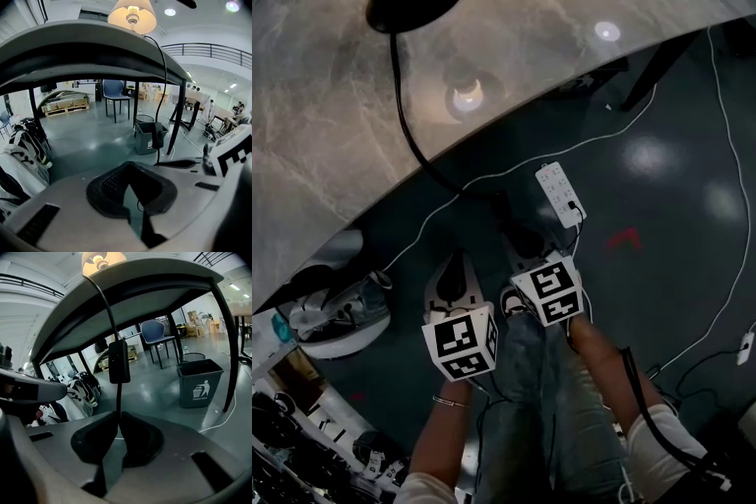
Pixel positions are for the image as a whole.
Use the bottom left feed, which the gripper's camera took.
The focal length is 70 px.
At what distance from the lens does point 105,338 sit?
3058 mm

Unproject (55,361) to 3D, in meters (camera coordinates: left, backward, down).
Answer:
(4.463, -3.482, -0.997)

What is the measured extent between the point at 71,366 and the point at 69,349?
4.427 metres

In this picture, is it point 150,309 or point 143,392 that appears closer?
point 150,309

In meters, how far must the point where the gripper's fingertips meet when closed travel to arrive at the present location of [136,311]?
0.556

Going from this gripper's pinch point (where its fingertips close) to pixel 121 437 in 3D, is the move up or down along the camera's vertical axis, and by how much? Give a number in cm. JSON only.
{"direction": "down", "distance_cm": 37.7}

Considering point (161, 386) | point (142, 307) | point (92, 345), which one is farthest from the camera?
point (92, 345)

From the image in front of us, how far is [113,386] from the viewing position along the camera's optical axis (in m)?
1.184

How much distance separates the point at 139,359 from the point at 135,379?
1093 mm

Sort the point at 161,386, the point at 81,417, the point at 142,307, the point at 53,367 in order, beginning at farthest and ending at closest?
1. the point at 53,367
2. the point at 161,386
3. the point at 81,417
4. the point at 142,307

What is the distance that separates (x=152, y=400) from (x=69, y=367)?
16.279 feet

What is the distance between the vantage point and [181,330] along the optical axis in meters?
2.603

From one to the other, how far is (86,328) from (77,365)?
373.3 centimetres

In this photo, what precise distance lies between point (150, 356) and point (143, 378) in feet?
3.622

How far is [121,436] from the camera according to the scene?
1.505ft

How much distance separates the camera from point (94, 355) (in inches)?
116.82

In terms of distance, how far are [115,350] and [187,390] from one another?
1.577 feet

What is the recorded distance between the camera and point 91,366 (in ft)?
10.499

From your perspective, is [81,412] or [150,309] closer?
[150,309]

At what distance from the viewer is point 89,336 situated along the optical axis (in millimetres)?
512

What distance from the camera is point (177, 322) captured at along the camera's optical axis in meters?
2.700

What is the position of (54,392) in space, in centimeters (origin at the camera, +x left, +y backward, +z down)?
(9.1, -7.0, 2.0)

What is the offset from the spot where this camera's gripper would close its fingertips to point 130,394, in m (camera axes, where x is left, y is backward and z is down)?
(-0.072, -0.741, 0.140)

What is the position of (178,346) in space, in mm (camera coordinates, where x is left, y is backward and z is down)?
(-540, -642, -309)

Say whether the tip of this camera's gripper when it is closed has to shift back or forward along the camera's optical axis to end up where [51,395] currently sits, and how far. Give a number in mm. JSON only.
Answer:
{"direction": "back", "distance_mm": 40}

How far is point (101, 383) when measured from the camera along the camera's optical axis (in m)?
1.505

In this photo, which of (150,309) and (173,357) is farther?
(173,357)
